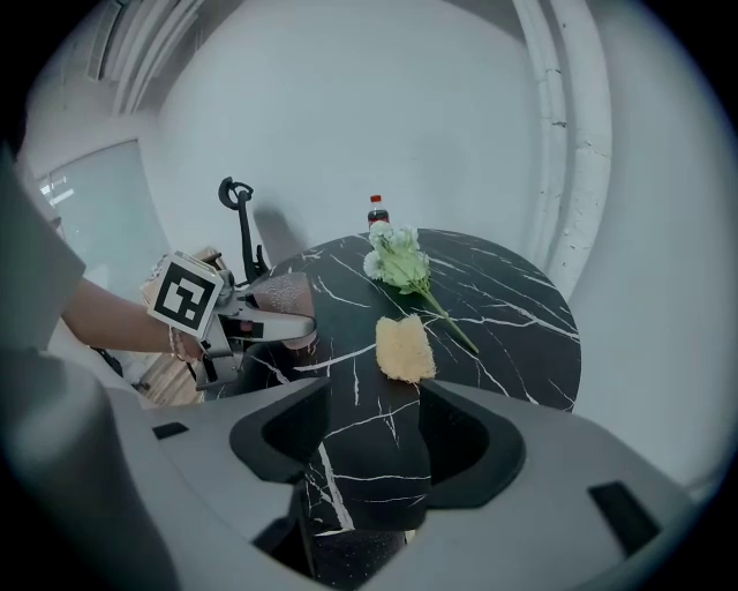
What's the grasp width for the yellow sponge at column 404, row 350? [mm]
64 millimeters.
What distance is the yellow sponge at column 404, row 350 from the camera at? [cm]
19.9 centimeters.
